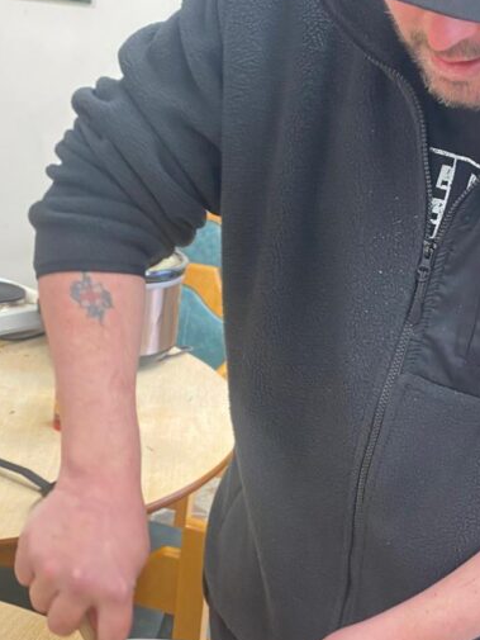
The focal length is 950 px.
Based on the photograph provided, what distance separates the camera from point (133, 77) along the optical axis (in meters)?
1.01

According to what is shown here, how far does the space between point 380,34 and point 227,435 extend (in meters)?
0.91

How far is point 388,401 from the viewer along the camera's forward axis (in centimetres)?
91

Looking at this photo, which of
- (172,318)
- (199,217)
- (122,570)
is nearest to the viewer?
(122,570)

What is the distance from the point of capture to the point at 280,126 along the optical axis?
0.95 m

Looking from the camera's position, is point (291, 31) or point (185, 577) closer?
point (291, 31)

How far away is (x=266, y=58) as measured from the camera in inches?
37.5

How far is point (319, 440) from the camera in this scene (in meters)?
0.96

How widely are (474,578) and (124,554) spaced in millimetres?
323

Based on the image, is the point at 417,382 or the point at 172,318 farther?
the point at 172,318

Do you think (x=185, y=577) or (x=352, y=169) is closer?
(x=352, y=169)

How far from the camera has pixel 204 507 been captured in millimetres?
3090

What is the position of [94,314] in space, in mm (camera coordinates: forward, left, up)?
(982, 148, 5)

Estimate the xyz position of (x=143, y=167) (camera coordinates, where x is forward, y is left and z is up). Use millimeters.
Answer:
(982, 97, 154)

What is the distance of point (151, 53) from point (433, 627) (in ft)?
2.10

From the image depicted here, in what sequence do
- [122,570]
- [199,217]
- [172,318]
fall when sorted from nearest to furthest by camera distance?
[122,570] < [199,217] < [172,318]

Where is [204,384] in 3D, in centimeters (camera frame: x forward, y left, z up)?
(186, 7, -13)

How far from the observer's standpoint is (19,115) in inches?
147

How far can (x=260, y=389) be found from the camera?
1.00m

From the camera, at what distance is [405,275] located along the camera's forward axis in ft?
2.95

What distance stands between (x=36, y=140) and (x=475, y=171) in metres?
3.10

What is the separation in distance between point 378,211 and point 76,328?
1.08ft

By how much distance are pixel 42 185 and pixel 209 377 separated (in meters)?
2.13
